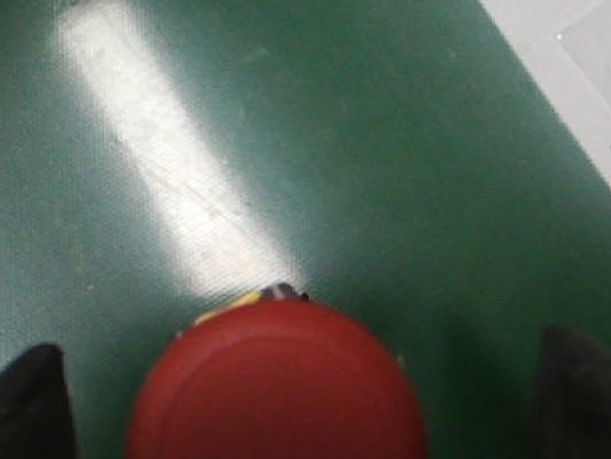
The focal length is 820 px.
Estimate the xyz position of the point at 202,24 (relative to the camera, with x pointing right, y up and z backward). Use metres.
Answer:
(-0.024, 0.048, -0.191)

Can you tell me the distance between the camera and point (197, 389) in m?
0.114

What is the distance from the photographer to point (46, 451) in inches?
4.08

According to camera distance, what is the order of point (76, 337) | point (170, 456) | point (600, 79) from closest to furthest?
point (170, 456), point (76, 337), point (600, 79)

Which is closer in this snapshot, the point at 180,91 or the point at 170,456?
the point at 170,456

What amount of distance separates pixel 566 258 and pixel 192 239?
8.4 centimetres

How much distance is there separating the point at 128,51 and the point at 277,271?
62 mm

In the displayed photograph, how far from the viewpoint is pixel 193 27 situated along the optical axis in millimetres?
191

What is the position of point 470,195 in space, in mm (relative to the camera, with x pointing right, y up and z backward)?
(38, 8, -189)

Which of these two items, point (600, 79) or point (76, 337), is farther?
point (600, 79)

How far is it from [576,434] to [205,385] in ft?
0.157

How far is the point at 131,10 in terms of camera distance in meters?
0.191

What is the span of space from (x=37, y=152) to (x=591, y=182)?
12.6 centimetres

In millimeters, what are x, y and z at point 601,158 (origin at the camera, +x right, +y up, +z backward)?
(93, 22, -261)

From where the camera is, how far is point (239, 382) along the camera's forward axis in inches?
4.51

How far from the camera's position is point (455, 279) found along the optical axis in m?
0.187

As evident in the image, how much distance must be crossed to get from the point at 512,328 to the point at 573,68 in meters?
0.115

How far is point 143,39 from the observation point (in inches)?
7.48

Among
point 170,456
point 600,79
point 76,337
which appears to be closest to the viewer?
point 170,456

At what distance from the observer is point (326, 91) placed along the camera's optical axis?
19.0 centimetres

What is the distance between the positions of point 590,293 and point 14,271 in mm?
127

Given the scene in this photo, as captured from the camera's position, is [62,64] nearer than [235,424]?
No

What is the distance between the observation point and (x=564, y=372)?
10.5 cm
